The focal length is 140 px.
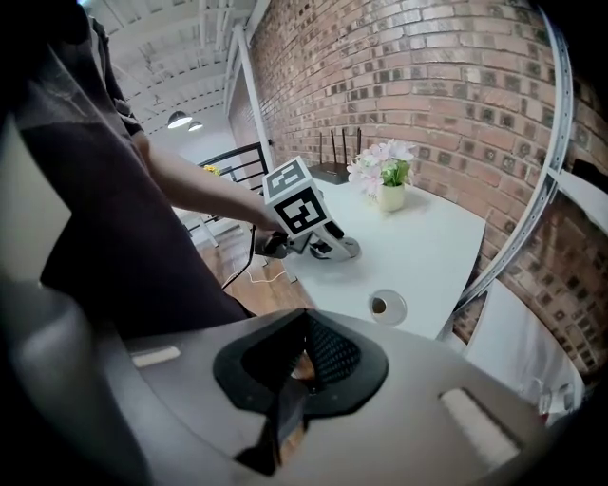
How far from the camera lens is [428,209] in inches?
14.82

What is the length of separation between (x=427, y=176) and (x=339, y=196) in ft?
1.20

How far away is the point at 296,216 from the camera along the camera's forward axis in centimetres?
17.6

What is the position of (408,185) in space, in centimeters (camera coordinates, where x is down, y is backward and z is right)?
(-22.5, -51.3, 42.7)

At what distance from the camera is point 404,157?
0.28 m

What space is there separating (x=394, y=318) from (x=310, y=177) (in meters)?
0.23

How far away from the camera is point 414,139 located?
0.41m

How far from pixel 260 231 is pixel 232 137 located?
215.92 inches

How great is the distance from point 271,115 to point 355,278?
1897mm

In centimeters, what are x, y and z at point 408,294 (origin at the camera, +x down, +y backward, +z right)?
(9.6, -20.8, 17.2)

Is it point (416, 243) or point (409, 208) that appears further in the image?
point (409, 208)

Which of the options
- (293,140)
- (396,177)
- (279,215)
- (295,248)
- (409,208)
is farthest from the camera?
(293,140)

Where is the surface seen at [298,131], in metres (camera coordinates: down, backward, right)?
(-0.913, -1.054, -0.076)

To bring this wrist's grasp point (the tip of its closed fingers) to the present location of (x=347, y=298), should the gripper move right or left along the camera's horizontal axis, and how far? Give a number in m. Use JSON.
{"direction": "right", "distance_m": 0.074}

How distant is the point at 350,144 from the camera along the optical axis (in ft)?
2.31

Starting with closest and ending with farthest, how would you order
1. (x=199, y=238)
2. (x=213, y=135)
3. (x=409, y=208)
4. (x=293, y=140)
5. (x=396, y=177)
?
(x=396, y=177) → (x=409, y=208) → (x=293, y=140) → (x=199, y=238) → (x=213, y=135)

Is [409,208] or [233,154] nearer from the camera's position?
[409,208]

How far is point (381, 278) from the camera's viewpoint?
243 millimetres

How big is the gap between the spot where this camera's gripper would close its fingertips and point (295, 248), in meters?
0.12

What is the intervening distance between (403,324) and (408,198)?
0.43 meters

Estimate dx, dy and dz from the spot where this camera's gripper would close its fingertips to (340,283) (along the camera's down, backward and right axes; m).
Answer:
(0.028, -0.145, 0.067)

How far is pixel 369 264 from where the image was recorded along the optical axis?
0.892 feet

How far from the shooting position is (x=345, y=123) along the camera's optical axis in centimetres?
64.6

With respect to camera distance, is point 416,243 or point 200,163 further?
point 200,163

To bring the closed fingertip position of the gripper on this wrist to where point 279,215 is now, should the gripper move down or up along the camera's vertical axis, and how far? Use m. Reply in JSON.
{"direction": "up", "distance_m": 0.081}

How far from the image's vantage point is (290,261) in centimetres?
31.3

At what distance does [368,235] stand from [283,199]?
24.8 cm
